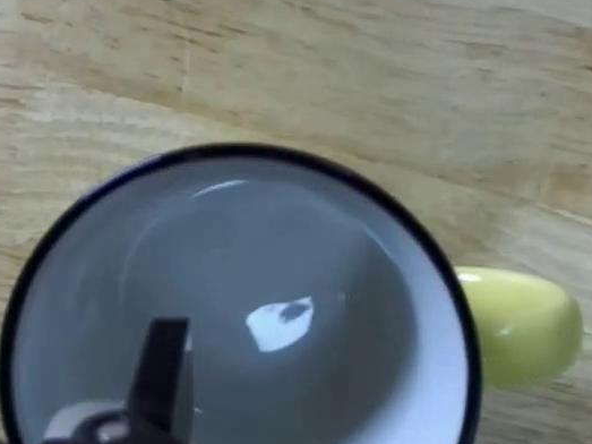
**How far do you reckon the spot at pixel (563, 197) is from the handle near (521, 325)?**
about 6.5 centimeters

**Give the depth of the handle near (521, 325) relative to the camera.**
about 19.7 centimeters

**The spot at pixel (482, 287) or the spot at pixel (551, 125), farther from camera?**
the spot at pixel (551, 125)

